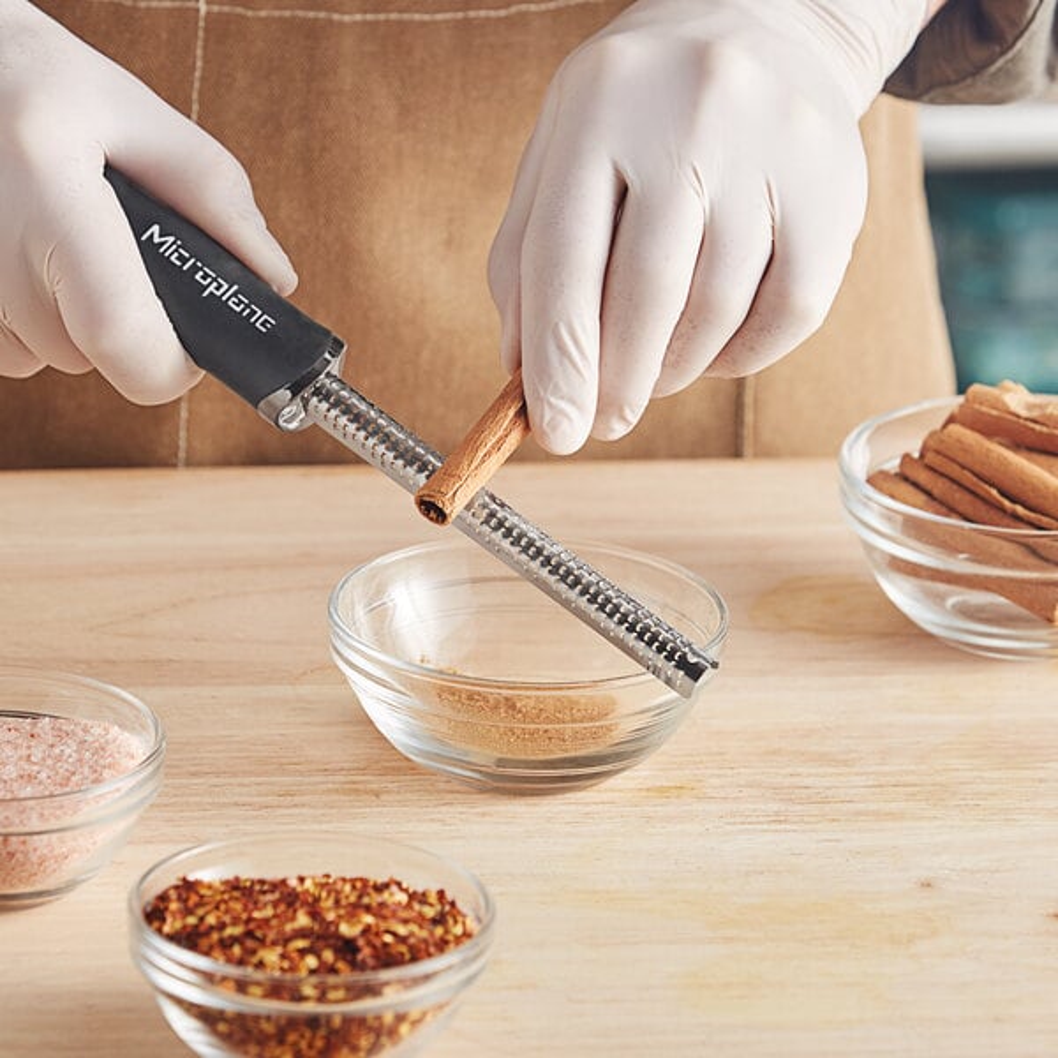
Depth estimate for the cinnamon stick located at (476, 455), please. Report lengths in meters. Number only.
0.631
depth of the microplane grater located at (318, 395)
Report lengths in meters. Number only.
0.640
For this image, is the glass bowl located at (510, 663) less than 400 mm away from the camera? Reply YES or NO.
NO
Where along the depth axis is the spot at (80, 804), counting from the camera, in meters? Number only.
0.568
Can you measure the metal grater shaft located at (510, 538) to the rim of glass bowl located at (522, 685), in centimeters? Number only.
5.1
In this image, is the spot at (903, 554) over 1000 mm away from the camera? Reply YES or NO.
NO
